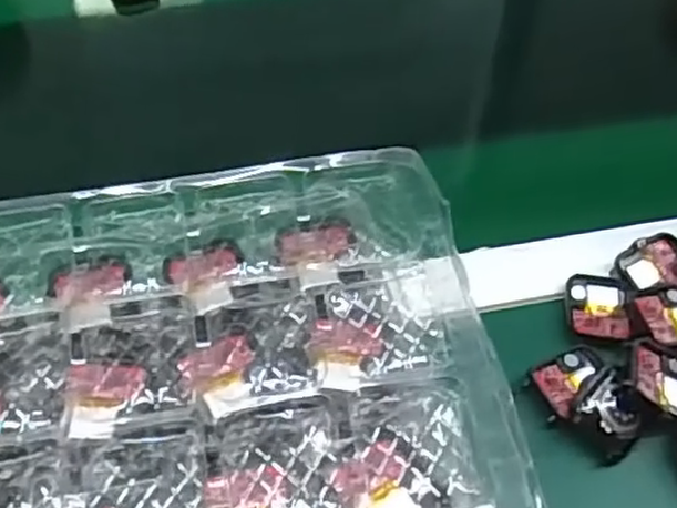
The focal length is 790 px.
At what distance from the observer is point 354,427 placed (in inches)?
11.90

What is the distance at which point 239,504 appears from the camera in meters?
0.29

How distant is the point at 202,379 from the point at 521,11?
670 mm

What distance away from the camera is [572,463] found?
0.40 metres

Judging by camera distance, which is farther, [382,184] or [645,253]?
[645,253]

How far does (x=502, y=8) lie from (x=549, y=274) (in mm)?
465

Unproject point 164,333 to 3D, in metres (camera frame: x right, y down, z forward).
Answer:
(-0.072, 0.033, 0.327)

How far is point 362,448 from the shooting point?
29.8 cm

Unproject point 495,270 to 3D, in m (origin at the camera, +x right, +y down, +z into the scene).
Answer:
(0.096, 0.010, 0.484)

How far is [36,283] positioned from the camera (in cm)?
35.3

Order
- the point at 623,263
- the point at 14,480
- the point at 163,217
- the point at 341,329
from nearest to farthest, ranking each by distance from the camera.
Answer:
the point at 14,480
the point at 341,329
the point at 163,217
the point at 623,263

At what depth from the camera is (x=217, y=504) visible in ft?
0.94

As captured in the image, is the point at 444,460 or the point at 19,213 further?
the point at 19,213

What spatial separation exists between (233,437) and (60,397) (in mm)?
72

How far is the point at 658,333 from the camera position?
0.42 m

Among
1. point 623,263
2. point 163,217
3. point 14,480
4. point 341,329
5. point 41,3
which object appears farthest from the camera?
point 41,3

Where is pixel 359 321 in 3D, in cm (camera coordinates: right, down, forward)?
(0.9, 2.8, 32.7)

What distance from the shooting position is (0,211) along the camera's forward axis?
0.35 meters

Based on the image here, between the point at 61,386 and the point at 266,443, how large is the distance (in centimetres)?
8.6

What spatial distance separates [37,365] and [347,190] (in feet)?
0.51

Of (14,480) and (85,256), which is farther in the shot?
(85,256)

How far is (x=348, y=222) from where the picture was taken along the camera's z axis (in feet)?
1.20

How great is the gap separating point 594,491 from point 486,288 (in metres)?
0.13
